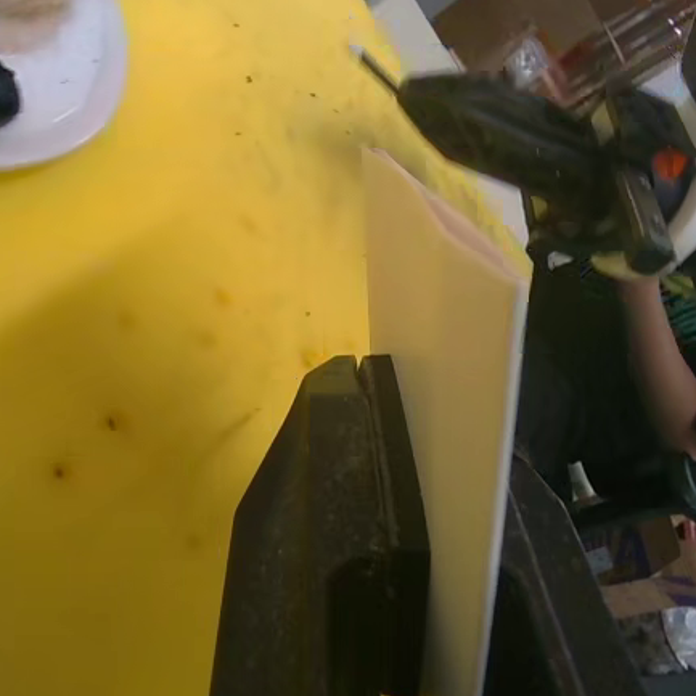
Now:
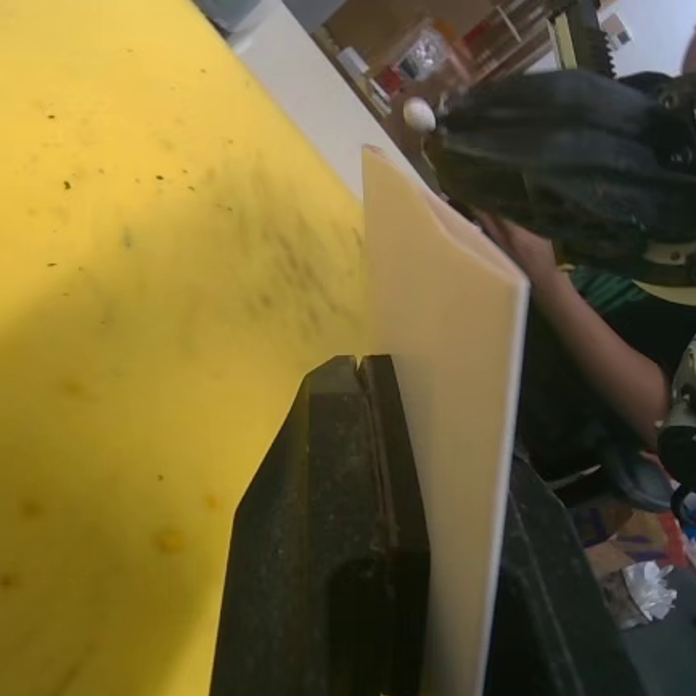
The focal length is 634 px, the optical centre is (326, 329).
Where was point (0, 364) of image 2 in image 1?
[203, 189]
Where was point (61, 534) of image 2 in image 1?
[240, 321]
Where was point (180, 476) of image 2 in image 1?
[321, 317]
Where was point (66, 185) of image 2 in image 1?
[247, 78]
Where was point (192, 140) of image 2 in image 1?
[336, 72]
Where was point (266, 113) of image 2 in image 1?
[393, 68]
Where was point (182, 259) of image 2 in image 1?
[326, 160]
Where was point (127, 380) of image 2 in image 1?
[286, 234]
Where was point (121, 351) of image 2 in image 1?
[282, 211]
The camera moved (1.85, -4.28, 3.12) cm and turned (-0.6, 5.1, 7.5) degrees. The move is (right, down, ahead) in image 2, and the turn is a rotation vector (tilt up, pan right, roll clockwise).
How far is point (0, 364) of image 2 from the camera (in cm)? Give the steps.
Match in image 1: (203, 189)
Lens distortion: small
With the camera's turn undone = (203, 189) rotated by (0.6, -5.1, -7.5) degrees = (125, 200)
Parallax in y = 200 - 364 = -164 px
Pixels from centre = 200 - 329 = -129 px
Depth = (focal length * move down - pixels from centre * move ahead) / parallax = (634 * (-4.28) - (-129) * 3.12) / (-164) = (-2713.52 - (-402.48)) / (-164) = -2311.04 / (-164) = 14.1 cm
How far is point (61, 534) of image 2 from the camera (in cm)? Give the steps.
Match in image 1: (240, 321)
Lens distortion: small
With the camera's turn undone = (240, 321) rotated by (0.6, -5.1, -7.5) degrees = (181, 329)
Parallax in y = 329 - 534 = -205 px
Pixels from centre = 329 - 329 = 0 px
Depth = (focal length * move down - pixels from centre * move ahead) / parallax = (634 * (-4.28) - 0 * 3.12) / (-205) = (-2713.52 - 0) / (-205) = -2713.52 / (-205) = 13.2 cm
